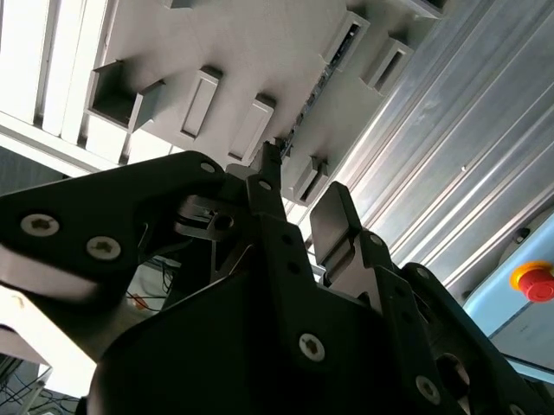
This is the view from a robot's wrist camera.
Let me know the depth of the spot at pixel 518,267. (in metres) 0.308 metres
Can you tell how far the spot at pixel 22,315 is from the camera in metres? 0.068 metres
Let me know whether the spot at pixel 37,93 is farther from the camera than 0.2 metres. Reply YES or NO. YES
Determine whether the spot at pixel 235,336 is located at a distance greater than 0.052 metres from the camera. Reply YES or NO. YES
